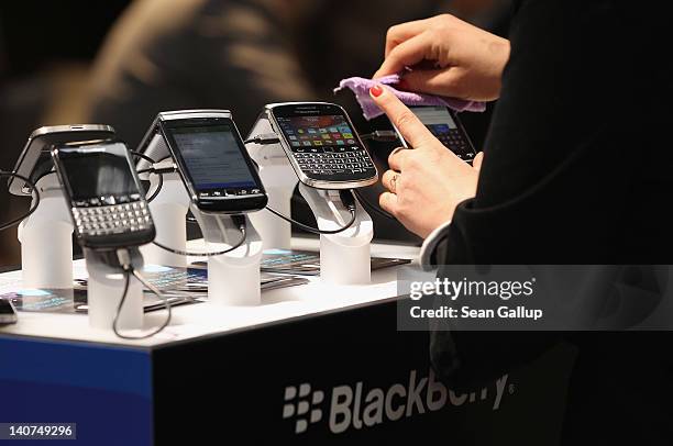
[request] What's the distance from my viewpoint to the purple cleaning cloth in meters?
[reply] 1.80 meters
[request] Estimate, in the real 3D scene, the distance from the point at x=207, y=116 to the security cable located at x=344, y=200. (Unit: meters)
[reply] 0.16 meters
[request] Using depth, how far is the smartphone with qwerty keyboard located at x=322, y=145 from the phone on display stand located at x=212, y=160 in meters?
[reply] 0.14 meters
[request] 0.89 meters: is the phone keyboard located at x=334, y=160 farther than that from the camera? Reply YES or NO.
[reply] YES
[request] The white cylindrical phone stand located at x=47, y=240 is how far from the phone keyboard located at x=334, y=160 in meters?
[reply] 0.28 meters
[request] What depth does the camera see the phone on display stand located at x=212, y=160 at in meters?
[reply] 1.65 meters
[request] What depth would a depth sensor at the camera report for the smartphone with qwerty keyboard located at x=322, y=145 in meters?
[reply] 1.75 meters
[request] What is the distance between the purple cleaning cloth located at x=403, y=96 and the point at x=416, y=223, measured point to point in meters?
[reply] 0.27 meters
